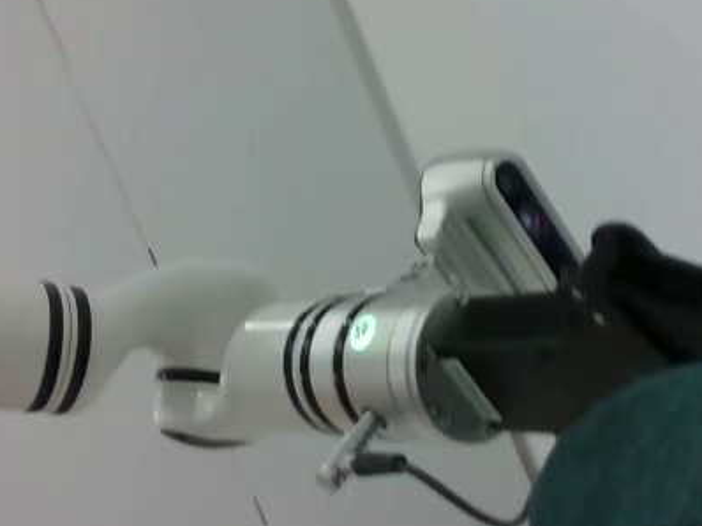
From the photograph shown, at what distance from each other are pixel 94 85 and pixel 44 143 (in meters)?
0.10

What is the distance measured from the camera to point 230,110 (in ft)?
4.47

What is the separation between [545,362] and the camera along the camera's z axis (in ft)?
1.06

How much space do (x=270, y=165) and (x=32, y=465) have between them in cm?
46.5

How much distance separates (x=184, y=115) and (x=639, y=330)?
3.701 ft

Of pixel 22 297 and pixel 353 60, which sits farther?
pixel 353 60

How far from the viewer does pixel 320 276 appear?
4.394 feet

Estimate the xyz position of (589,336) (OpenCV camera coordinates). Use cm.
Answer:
(6.9, 2.1, 30.5)

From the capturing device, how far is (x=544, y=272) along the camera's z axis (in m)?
0.41

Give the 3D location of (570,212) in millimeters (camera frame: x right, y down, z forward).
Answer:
(194, -44, 936)

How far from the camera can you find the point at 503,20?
0.92m

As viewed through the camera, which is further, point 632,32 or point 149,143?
point 149,143

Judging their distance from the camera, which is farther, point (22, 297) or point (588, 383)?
point (22, 297)

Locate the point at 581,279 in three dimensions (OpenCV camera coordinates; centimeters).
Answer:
(6.6, 0.5, 30.3)

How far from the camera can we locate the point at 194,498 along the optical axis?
1306 mm

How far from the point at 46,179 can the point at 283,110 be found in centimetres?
30.8

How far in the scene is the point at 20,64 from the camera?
1382mm

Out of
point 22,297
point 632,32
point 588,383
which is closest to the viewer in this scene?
point 588,383

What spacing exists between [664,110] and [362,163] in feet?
2.08

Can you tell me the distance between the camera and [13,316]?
0.44m

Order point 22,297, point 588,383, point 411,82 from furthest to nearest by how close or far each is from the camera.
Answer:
1. point 411,82
2. point 22,297
3. point 588,383

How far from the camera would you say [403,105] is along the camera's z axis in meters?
1.22

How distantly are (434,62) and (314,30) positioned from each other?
1.033ft
